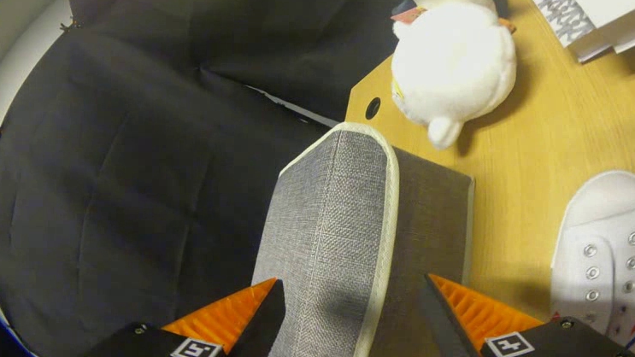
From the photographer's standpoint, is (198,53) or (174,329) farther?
(198,53)

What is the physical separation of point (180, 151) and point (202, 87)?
0.303 metres

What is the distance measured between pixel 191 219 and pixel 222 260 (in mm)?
182

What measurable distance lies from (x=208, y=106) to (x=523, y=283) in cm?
105.8

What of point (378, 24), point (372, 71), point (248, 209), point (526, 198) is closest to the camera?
point (526, 198)

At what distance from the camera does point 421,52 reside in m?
0.276

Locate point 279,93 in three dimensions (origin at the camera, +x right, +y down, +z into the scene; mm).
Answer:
(-153, -369, 1019)

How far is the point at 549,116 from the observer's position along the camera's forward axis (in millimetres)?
239

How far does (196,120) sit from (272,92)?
1.025ft

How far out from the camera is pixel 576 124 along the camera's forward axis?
202mm

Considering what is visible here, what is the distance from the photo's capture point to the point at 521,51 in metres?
0.289

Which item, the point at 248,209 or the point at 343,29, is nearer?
the point at 343,29

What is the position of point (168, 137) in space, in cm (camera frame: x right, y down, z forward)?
(-52.6, -16.0, 87.8)

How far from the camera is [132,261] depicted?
0.718m

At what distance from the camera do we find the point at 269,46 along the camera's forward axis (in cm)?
76.1

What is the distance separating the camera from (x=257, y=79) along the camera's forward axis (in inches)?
37.91

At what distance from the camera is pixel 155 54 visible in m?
0.878

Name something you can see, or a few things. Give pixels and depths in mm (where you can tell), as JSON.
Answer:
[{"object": "wooden table", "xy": [617, 108]}, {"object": "white shoe", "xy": [608, 253]}, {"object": "plush penguin", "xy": [450, 52], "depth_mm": 264}, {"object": "grey box", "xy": [352, 253]}]
